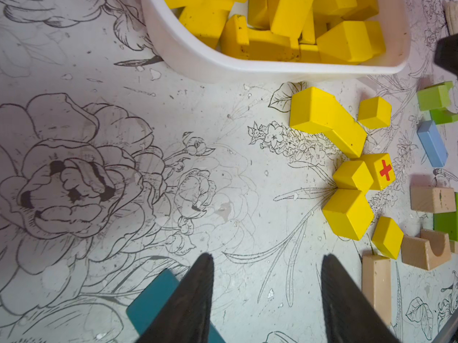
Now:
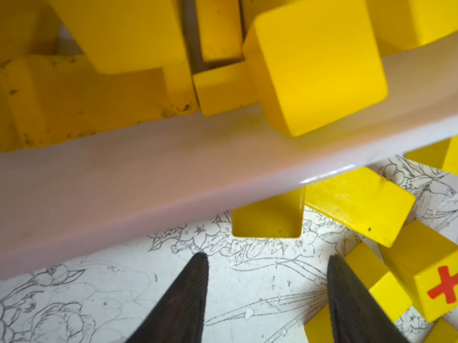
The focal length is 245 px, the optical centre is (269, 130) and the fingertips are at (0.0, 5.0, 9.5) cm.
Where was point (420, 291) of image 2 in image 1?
[377, 171]
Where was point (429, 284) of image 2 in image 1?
[379, 167]
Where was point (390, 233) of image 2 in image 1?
[359, 149]
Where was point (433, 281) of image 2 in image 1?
[380, 166]
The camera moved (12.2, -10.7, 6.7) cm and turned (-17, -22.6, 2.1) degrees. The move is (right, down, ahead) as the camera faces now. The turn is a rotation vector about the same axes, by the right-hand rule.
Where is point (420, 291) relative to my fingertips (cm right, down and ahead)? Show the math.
In image 1: (377, 171)
Lens distortion: small
With the camera's turn undone = (377, 171) rotated by (17, 22.6, -2.1) degrees = (526, 91)
Parallax in y = 91 − 291 = -200 px
Pixels from centre = 91 − 130 = -39 px
Depth = (focal length × move down − pixels from centre × move ahead) / parallax = (245 × (-10.7) − (-39) × 6.7) / (-200) = (-2621.5 − (-261.3)) / (-200) = -2360.2 / (-200) = 11.8 cm
Right of the camera ≈ 7.3 cm
Down from the camera ≈ 7.3 cm
Offset = (right, down, depth) − fingertips = (7.3, 7.3, 11.8) − (0.0, 5.0, 9.5) = (7.3, 2.3, 2.3) cm
Would the fingertips close on that exact spot? no
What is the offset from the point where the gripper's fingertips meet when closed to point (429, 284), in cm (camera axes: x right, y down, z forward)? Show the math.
In image 1: (379, 167)
Lens distortion: small
With the camera's turn undone = (379, 167) rotated by (17, 22.6, -2.1) degrees = (531, 85)
Parallax in y = 85 − 284 = -199 px
Pixels from centre = 85 − 130 = -45 px
Depth = (focal length × move down − pixels from centre × move ahead) / parallax = (245 × (-10.7) − (-45) × 6.7) / (-199) = (-2621.5 − (-301.5)) / (-199) = -2320 / (-199) = 11.7 cm
Right of the camera ≈ 7.7 cm
Down from the camera ≈ 6.9 cm
Offset = (right, down, depth) − fingertips = (7.7, 6.9, 11.7) − (0.0, 5.0, 9.5) = (7.7, 1.9, 2.2) cm
Would the fingertips close on that exact spot? no
